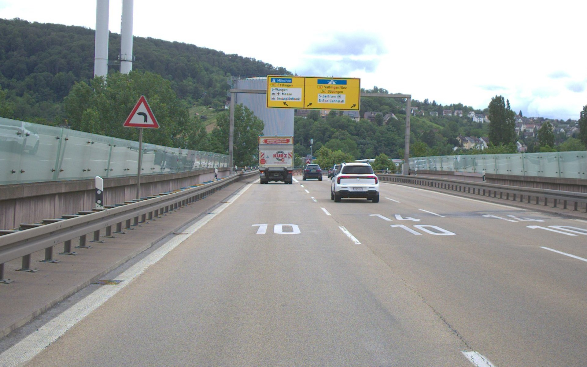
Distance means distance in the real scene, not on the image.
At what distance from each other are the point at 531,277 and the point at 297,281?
3.40 metres

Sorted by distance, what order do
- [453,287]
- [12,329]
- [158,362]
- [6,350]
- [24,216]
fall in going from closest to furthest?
[158,362], [6,350], [12,329], [453,287], [24,216]

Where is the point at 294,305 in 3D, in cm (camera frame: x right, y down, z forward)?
(3, 139, 1162)

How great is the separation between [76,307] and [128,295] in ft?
3.71

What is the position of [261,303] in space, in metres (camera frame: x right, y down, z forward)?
(-0.34, 1.39, 11.77)

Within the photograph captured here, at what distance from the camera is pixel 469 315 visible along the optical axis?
11.0 m

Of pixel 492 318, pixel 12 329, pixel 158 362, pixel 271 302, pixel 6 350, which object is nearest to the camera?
pixel 158 362

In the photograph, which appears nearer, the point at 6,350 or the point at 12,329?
the point at 6,350

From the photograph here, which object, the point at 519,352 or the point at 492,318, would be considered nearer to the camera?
the point at 519,352

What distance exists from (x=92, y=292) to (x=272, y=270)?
3543mm

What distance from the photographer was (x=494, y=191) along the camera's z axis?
51.1 meters

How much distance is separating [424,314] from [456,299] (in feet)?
4.59

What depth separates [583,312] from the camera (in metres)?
11.2

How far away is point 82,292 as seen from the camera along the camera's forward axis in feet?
40.5

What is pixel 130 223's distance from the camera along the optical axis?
21607 millimetres

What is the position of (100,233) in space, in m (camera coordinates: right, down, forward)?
(-2.99, 0.83, 16.38)

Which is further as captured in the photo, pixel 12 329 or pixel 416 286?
pixel 416 286

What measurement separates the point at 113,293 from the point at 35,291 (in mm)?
1043

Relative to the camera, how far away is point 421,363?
826cm

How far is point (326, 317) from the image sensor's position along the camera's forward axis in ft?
35.3

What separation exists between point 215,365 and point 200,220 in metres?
20.6

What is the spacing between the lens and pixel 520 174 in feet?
162

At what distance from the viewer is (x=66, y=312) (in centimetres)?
1100
